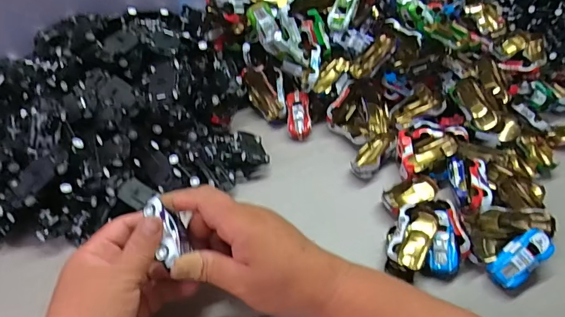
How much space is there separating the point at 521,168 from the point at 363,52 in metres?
0.228

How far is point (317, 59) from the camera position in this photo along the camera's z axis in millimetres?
490

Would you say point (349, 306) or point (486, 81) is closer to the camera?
point (349, 306)

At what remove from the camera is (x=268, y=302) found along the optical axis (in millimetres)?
300

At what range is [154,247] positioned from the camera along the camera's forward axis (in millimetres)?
312

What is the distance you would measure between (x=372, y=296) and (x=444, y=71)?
0.343 meters

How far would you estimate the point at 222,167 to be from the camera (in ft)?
1.471

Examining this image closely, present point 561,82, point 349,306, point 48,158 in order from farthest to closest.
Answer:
point 561,82, point 48,158, point 349,306

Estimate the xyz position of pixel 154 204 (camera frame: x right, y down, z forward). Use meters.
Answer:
(-0.102, 0.037, 0.336)

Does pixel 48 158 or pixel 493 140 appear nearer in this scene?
pixel 48 158

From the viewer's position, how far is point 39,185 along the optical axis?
38.1cm

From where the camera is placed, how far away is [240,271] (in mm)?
300

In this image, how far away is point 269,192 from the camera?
18.42 inches

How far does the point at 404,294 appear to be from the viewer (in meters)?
0.297

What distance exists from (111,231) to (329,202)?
228 mm

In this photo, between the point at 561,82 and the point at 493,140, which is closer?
the point at 493,140

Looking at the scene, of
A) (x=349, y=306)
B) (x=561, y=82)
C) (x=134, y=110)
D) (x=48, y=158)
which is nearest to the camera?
(x=349, y=306)

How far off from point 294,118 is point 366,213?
14.1 cm

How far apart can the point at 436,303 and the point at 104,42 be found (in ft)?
1.345

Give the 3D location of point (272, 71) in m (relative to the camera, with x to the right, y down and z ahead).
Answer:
(-0.012, -0.106, 0.509)

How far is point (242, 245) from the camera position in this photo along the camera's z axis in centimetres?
30.0

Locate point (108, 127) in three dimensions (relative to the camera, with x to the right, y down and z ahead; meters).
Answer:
(-0.178, -0.032, 0.430)

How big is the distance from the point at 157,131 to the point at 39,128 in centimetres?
10.9
